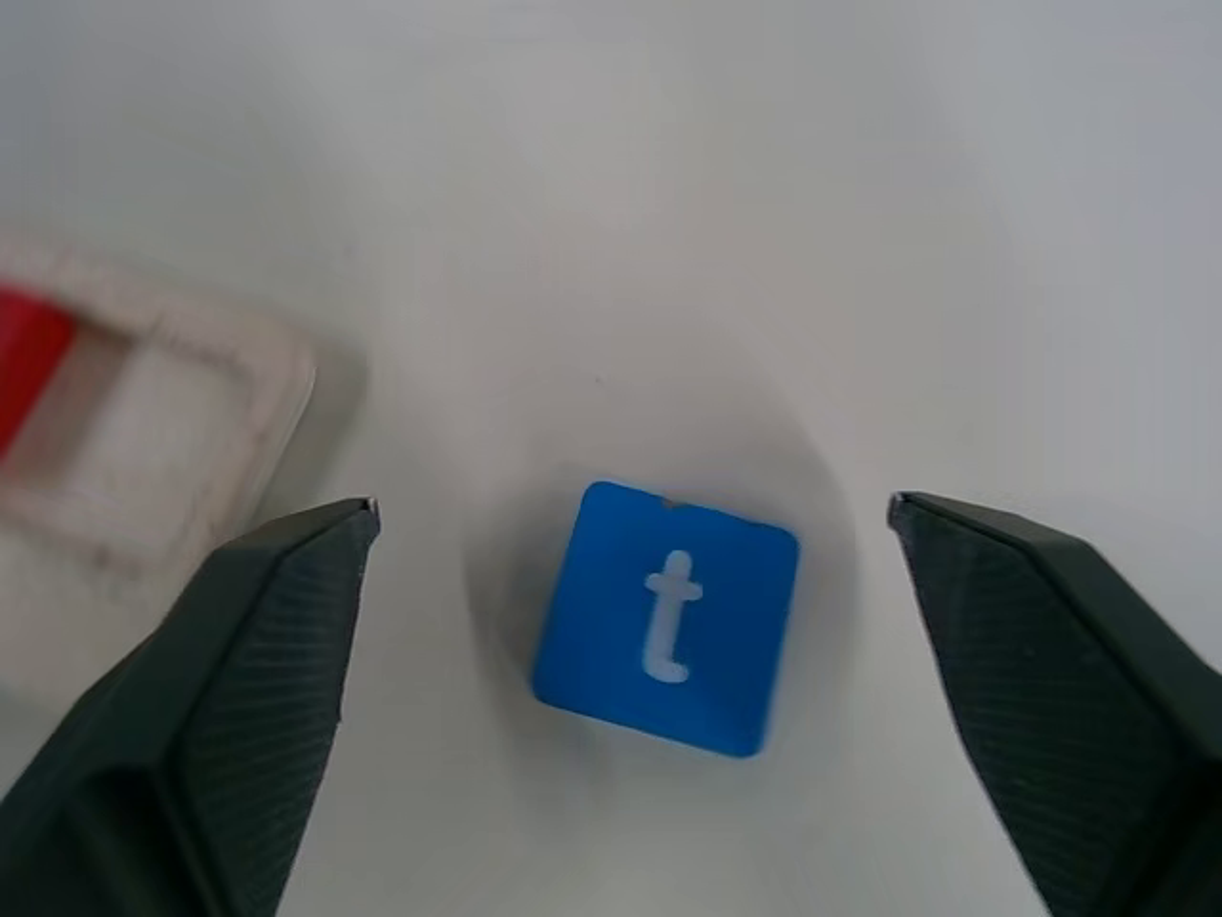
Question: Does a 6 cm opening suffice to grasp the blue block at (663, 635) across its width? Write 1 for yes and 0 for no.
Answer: 1

